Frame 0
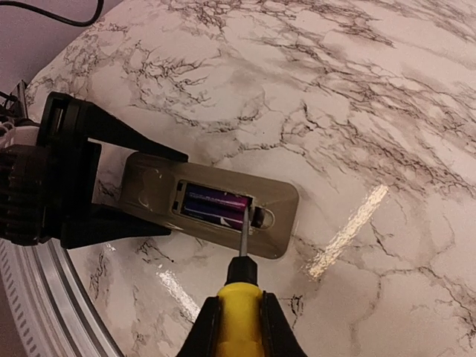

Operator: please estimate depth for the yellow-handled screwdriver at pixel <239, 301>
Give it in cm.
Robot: roughly 8.4 centimetres
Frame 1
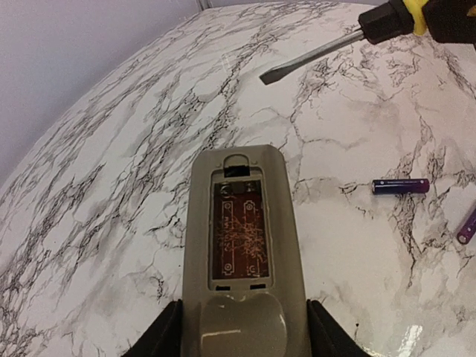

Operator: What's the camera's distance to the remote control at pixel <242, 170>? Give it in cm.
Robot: roughly 12.1 centimetres
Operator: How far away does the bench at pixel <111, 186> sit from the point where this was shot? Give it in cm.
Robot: roughly 24.3 centimetres
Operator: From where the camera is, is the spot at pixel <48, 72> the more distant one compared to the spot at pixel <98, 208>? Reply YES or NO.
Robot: YES
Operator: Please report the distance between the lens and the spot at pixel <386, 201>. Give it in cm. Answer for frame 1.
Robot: roughly 15.5 centimetres
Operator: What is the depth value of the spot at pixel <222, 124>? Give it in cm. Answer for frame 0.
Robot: roughly 22.0 centimetres
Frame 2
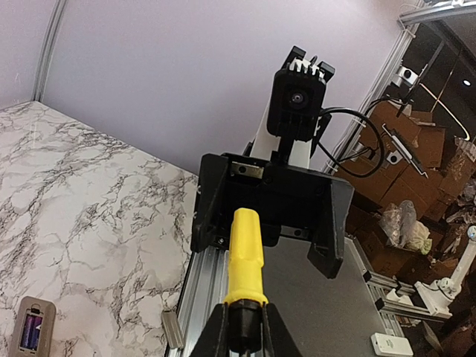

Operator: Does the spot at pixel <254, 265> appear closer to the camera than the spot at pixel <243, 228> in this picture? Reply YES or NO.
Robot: YES
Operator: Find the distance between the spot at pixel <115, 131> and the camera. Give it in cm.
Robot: roughly 72.2 centimetres
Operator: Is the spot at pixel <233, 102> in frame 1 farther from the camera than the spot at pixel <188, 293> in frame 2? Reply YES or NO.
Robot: NO
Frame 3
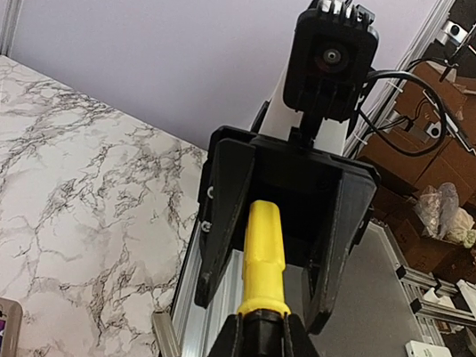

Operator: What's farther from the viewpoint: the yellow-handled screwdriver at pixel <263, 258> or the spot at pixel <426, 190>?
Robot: the spot at pixel <426, 190>
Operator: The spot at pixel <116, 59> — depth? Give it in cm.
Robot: roughly 67.3 centimetres
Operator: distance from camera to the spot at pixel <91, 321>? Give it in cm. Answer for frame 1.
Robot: roughly 15.5 centimetres
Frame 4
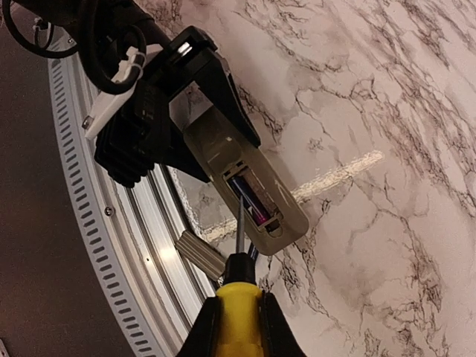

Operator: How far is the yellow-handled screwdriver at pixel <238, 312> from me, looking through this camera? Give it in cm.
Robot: roughly 8.0 centimetres
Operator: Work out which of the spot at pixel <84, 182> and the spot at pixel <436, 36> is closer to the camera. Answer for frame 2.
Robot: the spot at pixel <84, 182>
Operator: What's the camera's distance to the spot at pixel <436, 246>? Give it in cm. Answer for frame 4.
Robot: roughly 21.6 centimetres
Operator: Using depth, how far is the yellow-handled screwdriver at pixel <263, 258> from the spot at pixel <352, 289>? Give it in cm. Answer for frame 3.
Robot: roughly 50.4 centimetres
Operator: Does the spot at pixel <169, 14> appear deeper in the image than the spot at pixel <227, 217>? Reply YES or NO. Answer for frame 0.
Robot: YES
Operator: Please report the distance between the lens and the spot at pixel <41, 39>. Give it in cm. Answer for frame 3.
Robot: roughly 65.3 centimetres
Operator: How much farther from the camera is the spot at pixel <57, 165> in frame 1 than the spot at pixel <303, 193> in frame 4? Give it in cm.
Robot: 7.5 centimetres
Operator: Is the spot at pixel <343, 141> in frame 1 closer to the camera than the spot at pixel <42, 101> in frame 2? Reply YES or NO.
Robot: YES
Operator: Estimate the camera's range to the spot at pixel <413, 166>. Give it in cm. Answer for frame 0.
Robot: roughly 16.2 centimetres
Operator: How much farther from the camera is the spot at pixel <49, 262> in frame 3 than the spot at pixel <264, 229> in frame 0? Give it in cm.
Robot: 15.8 centimetres
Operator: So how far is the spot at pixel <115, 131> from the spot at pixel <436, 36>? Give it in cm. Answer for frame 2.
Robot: roughly 307.6 centimetres
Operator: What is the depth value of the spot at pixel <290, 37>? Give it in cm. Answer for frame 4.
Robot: roughly 26.6 centimetres
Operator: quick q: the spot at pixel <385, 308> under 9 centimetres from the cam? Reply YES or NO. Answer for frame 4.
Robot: NO
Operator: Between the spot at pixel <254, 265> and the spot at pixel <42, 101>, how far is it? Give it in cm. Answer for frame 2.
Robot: roughly 97.9 centimetres
